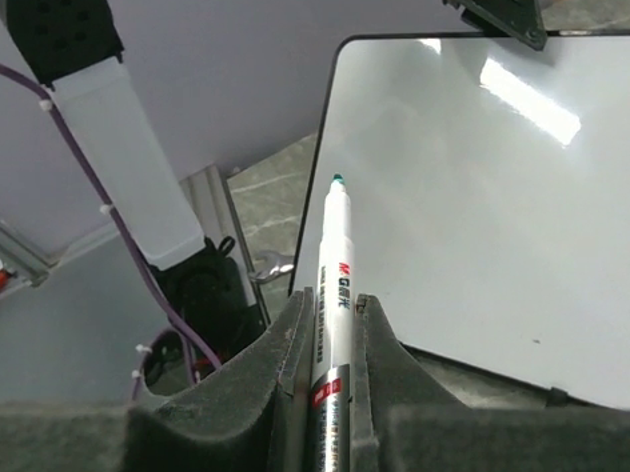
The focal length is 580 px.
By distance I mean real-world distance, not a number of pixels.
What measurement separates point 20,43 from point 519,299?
0.408 m

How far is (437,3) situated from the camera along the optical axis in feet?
2.577

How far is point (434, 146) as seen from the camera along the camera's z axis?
1.747ft

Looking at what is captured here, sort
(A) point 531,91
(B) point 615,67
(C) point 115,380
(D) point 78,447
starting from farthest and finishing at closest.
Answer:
(C) point 115,380, (A) point 531,91, (B) point 615,67, (D) point 78,447

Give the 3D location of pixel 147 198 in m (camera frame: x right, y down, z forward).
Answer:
(-0.139, -0.032, 0.495)

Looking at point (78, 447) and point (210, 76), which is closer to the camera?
point (78, 447)

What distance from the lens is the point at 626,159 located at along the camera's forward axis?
1.412ft

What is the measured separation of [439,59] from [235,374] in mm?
498

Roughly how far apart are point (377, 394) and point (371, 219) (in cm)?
48.8

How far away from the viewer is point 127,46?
718 mm

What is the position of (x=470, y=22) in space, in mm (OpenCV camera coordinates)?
(137, -188, 498)

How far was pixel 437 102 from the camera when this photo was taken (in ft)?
1.755

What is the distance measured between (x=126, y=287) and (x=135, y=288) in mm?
15

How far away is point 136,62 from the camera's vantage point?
0.735m

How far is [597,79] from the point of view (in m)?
0.448

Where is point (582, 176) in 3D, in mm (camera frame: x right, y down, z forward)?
(215, -48, 449)

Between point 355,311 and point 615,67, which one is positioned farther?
point 615,67

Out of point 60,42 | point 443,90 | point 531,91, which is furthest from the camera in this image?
point 443,90

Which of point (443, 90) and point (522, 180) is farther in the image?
point (443, 90)

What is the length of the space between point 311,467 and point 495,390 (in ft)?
1.468

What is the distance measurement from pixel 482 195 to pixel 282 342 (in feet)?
1.393

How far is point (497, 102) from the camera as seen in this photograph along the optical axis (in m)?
0.499

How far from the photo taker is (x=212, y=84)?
77.9 cm
